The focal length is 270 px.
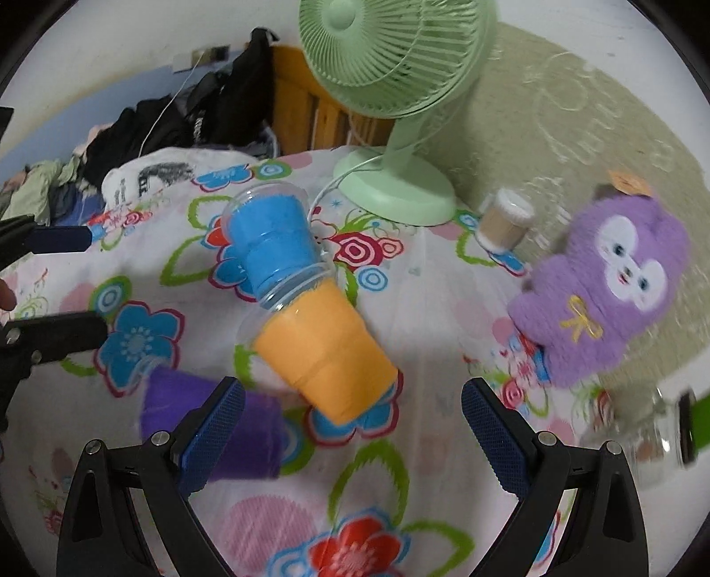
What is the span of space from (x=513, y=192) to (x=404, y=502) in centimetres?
34.4

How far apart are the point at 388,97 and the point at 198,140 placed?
748mm

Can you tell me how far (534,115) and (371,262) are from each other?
0.917 ft

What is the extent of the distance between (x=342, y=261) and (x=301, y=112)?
1.961 feet

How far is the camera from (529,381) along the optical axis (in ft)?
0.72

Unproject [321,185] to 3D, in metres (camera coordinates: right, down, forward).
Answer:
(-0.039, -0.149, 0.320)

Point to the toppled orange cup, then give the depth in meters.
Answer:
(323, 354), 0.140 meters

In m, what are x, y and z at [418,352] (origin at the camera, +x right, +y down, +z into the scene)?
(0.054, 0.040, 0.219)

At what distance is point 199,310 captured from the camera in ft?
0.66

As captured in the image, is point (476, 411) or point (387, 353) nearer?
point (476, 411)

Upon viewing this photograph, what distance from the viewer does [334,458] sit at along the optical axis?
162mm

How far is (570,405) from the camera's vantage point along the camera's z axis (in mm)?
213

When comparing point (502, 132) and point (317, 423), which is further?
point (502, 132)

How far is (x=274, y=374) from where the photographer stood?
187 millimetres

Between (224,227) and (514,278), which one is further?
(514,278)

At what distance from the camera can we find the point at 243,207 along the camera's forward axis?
18.6 centimetres

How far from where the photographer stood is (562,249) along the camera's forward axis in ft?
0.86

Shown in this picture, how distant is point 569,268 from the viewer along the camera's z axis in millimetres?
196
